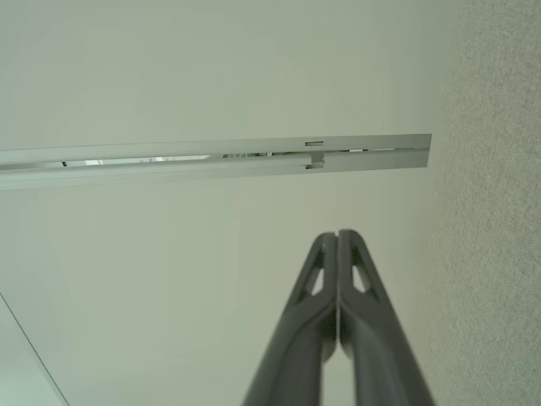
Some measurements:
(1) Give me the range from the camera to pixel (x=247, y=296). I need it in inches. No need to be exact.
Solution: Roughly 37 inches.
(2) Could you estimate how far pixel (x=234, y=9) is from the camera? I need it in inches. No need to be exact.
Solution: Roughly 26 inches.
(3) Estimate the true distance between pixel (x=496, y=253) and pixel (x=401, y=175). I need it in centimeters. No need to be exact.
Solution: Roughly 57 centimeters.
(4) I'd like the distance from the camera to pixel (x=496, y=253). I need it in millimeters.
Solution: Roughly 241 millimeters.
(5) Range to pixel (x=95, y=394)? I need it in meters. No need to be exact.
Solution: Roughly 1.12 meters.
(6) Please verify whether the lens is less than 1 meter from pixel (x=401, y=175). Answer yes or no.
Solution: Yes.
